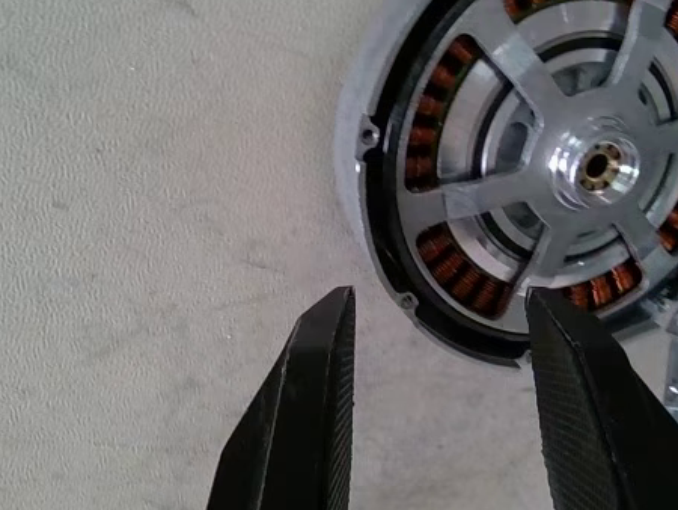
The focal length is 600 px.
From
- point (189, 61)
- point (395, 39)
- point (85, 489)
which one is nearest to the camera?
point (395, 39)

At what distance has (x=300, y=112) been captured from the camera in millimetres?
140

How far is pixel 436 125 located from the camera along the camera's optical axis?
0.11m

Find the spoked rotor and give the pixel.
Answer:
[601, 162]

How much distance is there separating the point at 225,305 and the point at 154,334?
1.9 centimetres

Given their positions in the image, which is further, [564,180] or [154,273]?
[154,273]

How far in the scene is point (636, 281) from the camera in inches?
5.31

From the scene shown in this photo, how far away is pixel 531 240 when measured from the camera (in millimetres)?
126

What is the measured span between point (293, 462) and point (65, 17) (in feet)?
0.34

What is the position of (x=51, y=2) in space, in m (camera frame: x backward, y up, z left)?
(-0.121, 0.052, 0.059)

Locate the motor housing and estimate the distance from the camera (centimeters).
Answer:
(564, 168), 11.3 centimeters

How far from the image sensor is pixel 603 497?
0.211 feet

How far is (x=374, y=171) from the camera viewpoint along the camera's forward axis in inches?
4.47

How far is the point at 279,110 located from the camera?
139 millimetres

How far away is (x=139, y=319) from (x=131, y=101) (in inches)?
2.10

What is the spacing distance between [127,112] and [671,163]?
12.1 centimetres

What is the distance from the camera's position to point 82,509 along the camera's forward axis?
0.17 m

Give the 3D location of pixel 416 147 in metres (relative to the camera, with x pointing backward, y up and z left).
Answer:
(-0.114, 0.021, -0.015)
